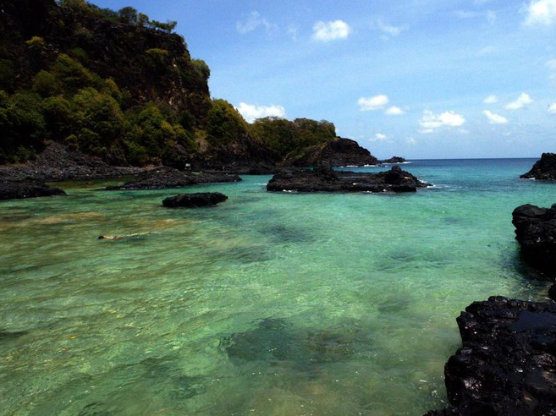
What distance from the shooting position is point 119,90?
6619 cm

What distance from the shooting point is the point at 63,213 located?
59.1ft

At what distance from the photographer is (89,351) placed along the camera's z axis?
4719 millimetres

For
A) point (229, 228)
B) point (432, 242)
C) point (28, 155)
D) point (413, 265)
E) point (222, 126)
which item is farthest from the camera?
point (222, 126)

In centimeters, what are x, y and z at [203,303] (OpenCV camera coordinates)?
(-143, 183, 646)

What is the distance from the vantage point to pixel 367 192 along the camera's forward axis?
30.0 m

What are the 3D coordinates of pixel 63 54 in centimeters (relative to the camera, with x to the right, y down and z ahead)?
(-3839, -2744, 6019)

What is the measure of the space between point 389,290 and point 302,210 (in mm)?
12410

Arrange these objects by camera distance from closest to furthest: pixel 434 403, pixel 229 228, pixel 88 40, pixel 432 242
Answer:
pixel 434 403 < pixel 432 242 < pixel 229 228 < pixel 88 40

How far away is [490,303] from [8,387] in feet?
20.9

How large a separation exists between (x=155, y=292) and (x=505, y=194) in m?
31.5

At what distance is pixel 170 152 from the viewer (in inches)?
2485

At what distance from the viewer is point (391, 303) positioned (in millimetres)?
6352

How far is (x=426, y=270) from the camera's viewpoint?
27.5 ft

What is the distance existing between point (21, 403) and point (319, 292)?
496 centimetres

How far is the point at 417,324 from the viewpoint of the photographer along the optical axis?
5500mm

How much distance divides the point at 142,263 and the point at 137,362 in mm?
4912

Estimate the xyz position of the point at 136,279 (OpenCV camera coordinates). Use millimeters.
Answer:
(-3244, 1641, 7734)

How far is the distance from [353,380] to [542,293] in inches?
205

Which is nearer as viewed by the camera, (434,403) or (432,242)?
(434,403)

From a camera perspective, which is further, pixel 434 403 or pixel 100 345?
pixel 100 345

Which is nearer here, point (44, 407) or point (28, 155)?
point (44, 407)

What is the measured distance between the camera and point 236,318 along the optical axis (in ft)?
19.1
